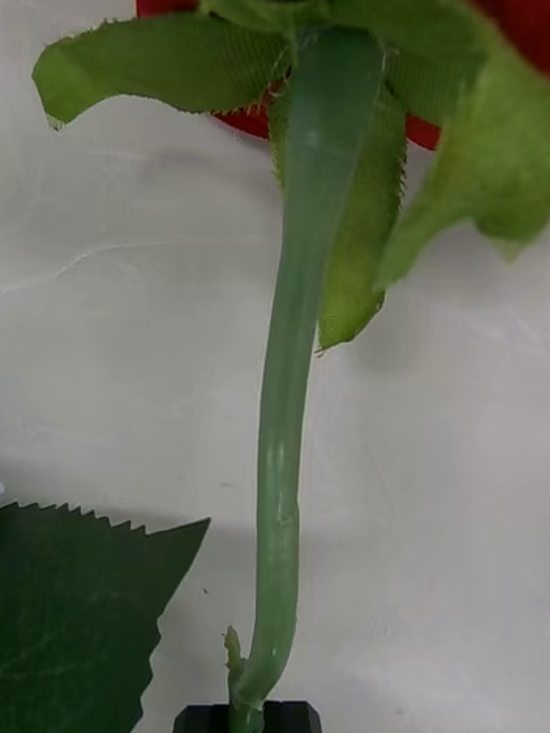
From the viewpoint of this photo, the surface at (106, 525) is 4 inches away.
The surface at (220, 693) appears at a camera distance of 5 inches.
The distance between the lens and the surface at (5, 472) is 4 inches.
